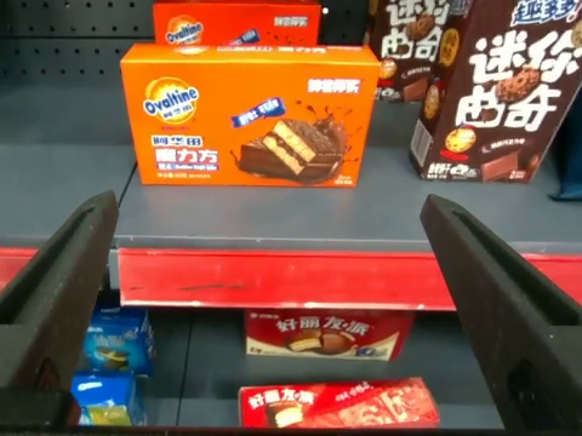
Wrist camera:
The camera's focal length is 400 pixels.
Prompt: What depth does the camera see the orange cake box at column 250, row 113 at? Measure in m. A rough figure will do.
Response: 0.27

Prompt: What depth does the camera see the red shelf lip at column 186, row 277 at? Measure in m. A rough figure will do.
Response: 0.26

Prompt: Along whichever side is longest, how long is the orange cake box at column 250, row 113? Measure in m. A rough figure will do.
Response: 0.17

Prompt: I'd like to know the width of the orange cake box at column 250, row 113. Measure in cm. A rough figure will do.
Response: 10

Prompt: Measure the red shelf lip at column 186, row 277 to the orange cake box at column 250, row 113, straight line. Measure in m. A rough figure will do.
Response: 0.12

